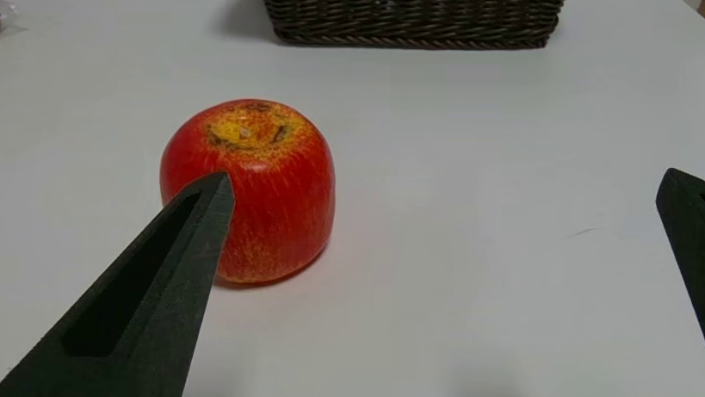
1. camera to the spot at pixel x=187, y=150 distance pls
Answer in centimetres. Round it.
25 centimetres
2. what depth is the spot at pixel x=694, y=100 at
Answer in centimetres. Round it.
41 centimetres
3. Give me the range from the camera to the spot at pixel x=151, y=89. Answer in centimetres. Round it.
44 centimetres
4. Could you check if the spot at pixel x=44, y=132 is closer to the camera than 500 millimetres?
yes
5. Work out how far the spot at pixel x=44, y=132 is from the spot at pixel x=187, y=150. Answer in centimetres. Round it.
20 centimetres
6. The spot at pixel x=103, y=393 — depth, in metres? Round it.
0.07 metres
